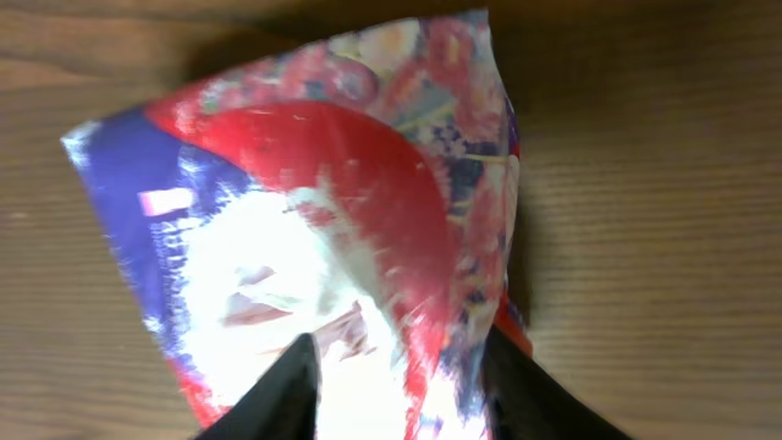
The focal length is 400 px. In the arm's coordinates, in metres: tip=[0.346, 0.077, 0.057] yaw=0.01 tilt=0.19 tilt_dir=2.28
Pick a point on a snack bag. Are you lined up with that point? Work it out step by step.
Snack bag: at (302, 187)
Spot straight below the gripper: (386, 363)
Error right in the picture ≈ -0.018 m
Error up in the picture ≈ 0.042 m
Picture right, in the arm's axes = (cos(yaw), sin(yaw)) = (cos(0.01), sin(0.01)) = (1.000, 0.010)
Picture up, in the arm's axes = (-sin(yaw), cos(yaw)) = (-0.010, 1.000)
Move = error right × picture right + error up × picture up = -0.018 × (1.000, 0.010) + 0.042 × (-0.010, 1.000) = (-0.018, 0.042) m
New position = tip + move = (0.346, 0.077) + (-0.018, 0.042) = (0.328, 0.119) m
Length of the move = √((-0.018)² + 0.042²) = 0.046 m
Lined up (within 0.02 m)? 0.046 ≥ 0.02, so no
